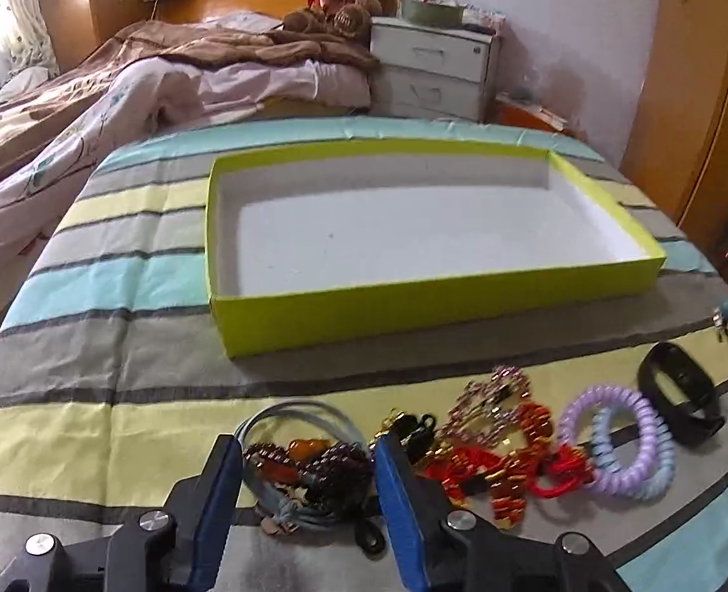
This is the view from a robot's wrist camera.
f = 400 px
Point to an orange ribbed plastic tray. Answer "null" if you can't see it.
null

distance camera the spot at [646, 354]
7.5 inches.

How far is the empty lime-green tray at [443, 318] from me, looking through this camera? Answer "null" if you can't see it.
7.2 inches.

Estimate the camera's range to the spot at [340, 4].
46.1 inches.

